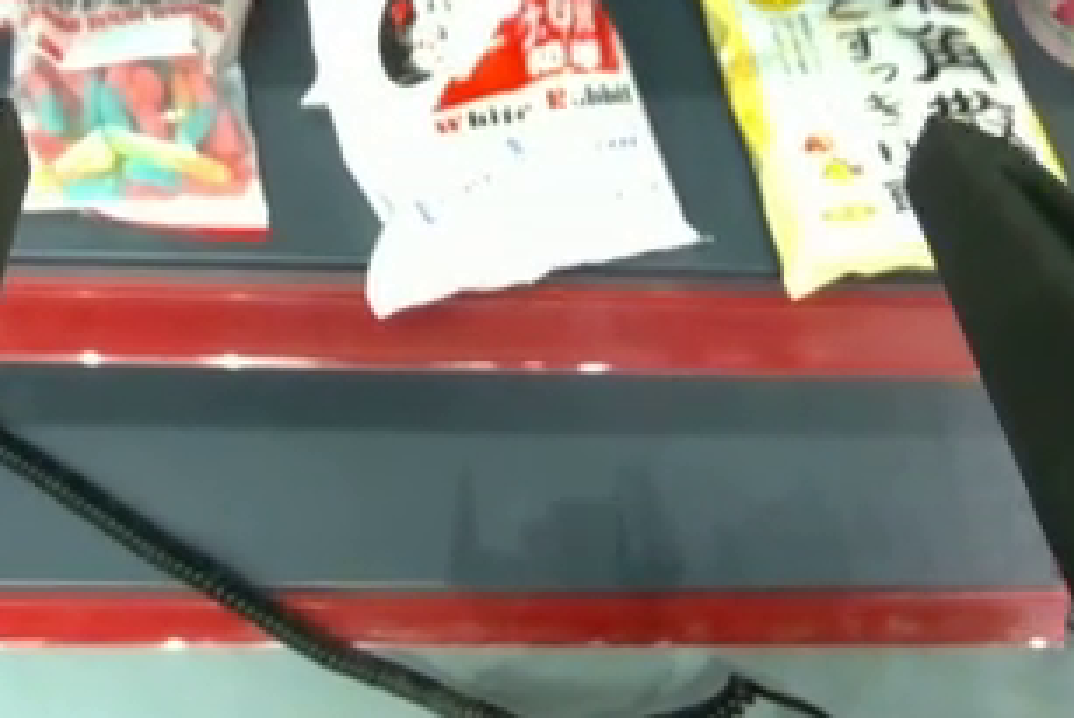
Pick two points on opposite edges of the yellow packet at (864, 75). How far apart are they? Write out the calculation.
True size ≈ 12.2 cm
Endpoints: (736, 115), (997, 35)
Size in the image = √((997 − 736)² + (115 − 35)²) = 273 px
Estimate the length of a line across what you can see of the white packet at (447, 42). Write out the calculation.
True size ≈ 11.4 cm
Endpoints: (320, 74), (595, 6)
Size in the image = √((595 − 320)² + (74 − 6)²) = 283 px
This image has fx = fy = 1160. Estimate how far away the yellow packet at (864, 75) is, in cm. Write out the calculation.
Depth = focal length × true size ÷ size in the image = 1160 × 12.2 ÷ 273 = 51.8 cm
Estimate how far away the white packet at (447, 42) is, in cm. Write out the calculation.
Depth = focal length × true size ÷ size in the image = 1160 × 11.4 ÷ 283 = 46.7 cm
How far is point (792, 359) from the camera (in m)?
0.472
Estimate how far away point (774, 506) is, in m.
0.777
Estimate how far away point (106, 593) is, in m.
0.774
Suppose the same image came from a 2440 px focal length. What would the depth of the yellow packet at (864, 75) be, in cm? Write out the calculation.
Depth = focal length × true size ÷ size in the image = 2440 × 12.2 ÷ 273 = 109.0 cm
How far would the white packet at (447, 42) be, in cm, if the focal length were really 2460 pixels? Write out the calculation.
Depth = focal length × true size ÷ size in the image = 2460 × 11.4 ÷ 283 = 99.1 cm
